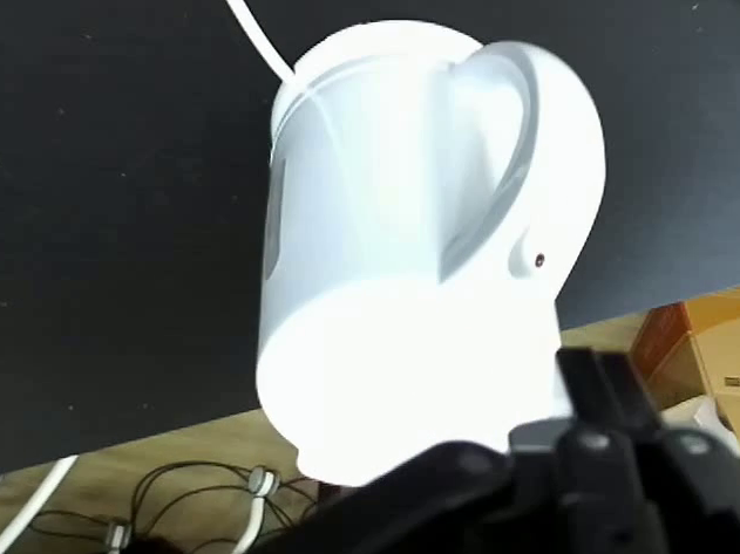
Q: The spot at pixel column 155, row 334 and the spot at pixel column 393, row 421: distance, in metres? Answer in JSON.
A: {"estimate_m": 0.289}
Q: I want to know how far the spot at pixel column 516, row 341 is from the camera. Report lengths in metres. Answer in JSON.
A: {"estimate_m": 0.312}
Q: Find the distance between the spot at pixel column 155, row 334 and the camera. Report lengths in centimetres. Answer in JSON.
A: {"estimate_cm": 58.8}
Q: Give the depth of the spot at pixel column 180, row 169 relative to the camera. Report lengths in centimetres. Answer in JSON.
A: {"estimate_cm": 48.7}
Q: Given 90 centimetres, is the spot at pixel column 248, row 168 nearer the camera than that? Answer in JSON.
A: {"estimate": true}
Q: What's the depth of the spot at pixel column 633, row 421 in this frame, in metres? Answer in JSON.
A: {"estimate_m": 0.134}
